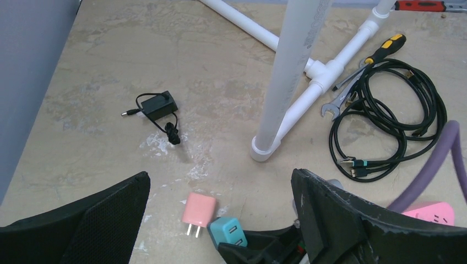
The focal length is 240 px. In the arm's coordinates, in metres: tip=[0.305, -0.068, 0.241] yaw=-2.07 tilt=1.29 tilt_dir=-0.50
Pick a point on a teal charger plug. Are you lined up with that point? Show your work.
Teal charger plug: at (224, 228)
Where the gripper would land, going straight down: (227, 215)
Error right in the image ≈ -0.004 m
Error up in the image ≈ -0.023 m
Image right, in the arm's axes = (cos(yaw), sin(yaw)) = (cos(-2.07), sin(-2.07)) = (-0.479, -0.878)
Image up, in the arm's axes = (-sin(yaw), cos(yaw)) = (0.878, -0.479)
Move = error right · image right + error up · image up = -0.004 · (-0.479, -0.878) + (-0.023) · (0.878, -0.479) = (-0.018, 0.015) m
Target = tip + move = (0.305, -0.068) + (-0.018, 0.015) = (0.287, -0.053) m
Distance to move = √((-0.018)² + 0.015²) = 0.023 m
Lined up (within 0.02 m)? 0.023 ≥ 0.02, so no
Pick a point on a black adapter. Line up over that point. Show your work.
Black adapter: at (158, 106)
Where the gripper would land, going straight down: (227, 215)
Error right in the image ≈ -0.113 m
Error up in the image ≈ 0.159 m
Image right, in the arm's axes = (cos(yaw), sin(yaw)) = (cos(-2.07), sin(-2.07)) = (-0.479, -0.878)
Image up, in the arm's axes = (-sin(yaw), cos(yaw)) = (0.878, -0.479)
Move = error right · image right + error up · image up = -0.113 · (-0.479, -0.878) + 0.159 · (0.878, -0.479) = (0.194, 0.023) m
Target = tip + move = (0.305, -0.068) + (0.194, 0.023) = (0.499, -0.045) m
Distance to move = √(0.194² + 0.023²) = 0.195 m
Lined up already (within 0.02 m)? 0.195 ≥ 0.02, so no
